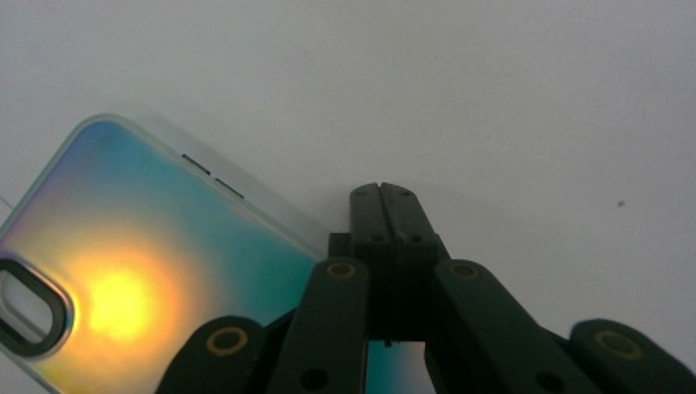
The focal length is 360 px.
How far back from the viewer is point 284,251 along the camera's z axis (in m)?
0.112

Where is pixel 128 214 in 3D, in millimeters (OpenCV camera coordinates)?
(-70, 6, 114)

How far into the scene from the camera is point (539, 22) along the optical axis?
0.119 metres

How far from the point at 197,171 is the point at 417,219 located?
7.4cm

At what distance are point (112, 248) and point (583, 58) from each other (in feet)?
0.543

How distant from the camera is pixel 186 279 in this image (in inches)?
4.38

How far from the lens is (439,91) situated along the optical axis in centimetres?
11.7

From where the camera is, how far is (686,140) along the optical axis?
114mm

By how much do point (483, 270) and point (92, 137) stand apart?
0.125 metres

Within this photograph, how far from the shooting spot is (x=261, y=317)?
0.107 m

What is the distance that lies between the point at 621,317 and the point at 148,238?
149mm

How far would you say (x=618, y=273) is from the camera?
4.30 inches

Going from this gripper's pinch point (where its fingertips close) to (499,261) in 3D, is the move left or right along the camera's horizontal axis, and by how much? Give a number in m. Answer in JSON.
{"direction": "right", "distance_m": 0.038}

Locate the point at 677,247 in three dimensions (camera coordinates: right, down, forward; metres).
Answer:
(0.102, 0.016, 0.110)

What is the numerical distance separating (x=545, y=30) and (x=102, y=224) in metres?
0.159

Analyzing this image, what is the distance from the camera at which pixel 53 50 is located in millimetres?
121

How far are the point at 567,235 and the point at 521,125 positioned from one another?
0.038m

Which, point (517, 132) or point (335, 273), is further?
point (517, 132)

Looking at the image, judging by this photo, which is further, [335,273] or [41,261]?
[41,261]

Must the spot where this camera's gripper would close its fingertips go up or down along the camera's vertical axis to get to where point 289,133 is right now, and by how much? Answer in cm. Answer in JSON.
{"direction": "up", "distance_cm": 2.7}

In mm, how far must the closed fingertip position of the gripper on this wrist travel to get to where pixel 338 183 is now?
16

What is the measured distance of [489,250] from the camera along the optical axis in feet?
0.363

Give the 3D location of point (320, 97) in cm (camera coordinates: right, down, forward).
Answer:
(-0.9, -3.3, 11.7)

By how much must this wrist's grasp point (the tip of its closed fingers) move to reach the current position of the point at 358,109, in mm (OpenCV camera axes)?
(-5, -35, 4)

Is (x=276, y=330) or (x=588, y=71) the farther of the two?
(x=588, y=71)
